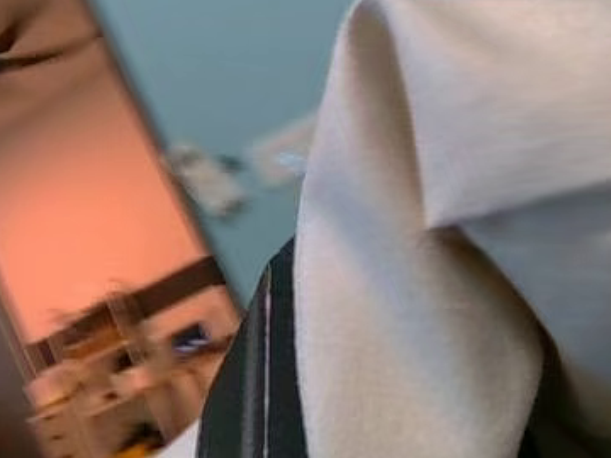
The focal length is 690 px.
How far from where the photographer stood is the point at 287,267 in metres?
0.078

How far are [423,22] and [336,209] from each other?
0.80 inches

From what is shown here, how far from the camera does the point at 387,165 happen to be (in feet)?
0.224

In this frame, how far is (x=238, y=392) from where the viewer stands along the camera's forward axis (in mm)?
71

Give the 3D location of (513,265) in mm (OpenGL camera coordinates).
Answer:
(19, -3, -65)

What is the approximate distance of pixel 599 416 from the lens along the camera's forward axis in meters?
0.070

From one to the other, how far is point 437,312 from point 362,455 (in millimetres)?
14

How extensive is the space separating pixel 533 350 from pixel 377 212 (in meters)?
0.019

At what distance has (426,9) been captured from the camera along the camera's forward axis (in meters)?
0.069

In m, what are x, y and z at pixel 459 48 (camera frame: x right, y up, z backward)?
(0.015, 0.017, -0.065)

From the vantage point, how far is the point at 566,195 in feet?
0.199

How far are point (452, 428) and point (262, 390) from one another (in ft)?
0.060

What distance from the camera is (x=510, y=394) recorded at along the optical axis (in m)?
0.064

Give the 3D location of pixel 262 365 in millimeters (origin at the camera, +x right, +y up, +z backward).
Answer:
(-4, -14, -71)

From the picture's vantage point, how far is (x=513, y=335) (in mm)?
65

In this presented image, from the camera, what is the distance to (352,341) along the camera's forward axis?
0.218 feet

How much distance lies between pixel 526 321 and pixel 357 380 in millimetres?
17
